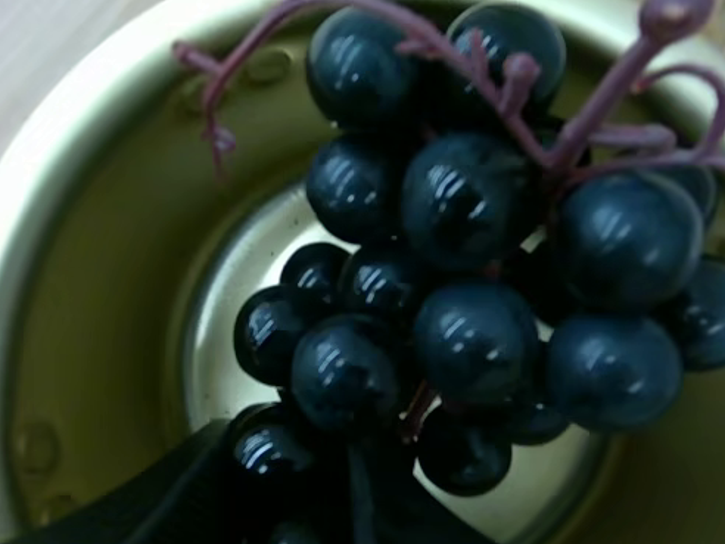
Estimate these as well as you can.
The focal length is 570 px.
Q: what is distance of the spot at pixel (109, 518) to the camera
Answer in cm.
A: 7.2
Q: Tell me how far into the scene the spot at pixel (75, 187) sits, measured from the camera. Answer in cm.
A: 10.8
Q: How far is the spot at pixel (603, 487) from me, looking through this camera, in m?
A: 0.149
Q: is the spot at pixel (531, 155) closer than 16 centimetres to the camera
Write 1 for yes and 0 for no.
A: 1
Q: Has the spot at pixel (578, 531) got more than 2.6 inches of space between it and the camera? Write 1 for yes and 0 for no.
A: 1
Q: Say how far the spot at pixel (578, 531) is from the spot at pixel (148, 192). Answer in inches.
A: 5.4
